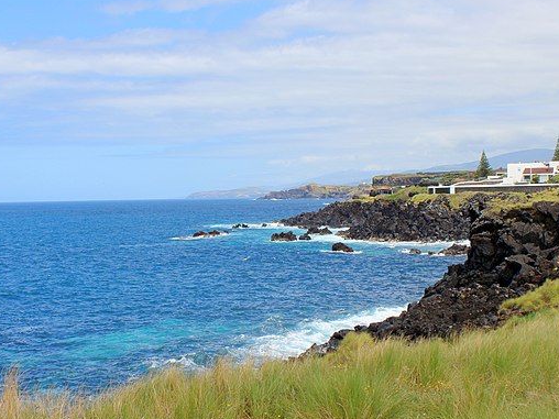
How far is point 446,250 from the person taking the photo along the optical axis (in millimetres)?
56217

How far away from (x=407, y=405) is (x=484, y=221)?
29253mm

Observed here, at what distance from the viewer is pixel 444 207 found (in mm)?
82082

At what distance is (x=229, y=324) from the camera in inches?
1089

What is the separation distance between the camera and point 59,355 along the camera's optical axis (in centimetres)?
2265

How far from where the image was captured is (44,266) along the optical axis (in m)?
53.5

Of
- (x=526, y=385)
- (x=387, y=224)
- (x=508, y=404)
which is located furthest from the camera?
(x=387, y=224)

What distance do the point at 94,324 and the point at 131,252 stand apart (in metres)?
38.1

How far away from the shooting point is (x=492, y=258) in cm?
3121

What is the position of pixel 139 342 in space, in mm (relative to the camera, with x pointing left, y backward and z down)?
(5756, -24622, 5468)

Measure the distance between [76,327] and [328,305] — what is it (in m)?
12.9

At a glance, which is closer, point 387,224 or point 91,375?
point 91,375

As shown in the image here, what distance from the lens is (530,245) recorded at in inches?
1163

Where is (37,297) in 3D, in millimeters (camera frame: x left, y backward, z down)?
(15138, -36988, 5554)

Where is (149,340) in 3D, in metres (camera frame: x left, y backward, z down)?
(5.42, -24.98, 5.45)

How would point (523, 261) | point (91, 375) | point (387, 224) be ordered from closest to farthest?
point (91, 375) < point (523, 261) < point (387, 224)

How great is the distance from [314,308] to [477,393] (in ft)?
82.8

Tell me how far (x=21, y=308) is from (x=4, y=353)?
10862 mm

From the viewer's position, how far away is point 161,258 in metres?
58.7

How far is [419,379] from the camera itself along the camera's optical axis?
7.63 m

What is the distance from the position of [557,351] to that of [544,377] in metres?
1.00

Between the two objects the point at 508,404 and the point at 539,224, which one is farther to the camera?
the point at 539,224

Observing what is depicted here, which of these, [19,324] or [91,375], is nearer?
[91,375]
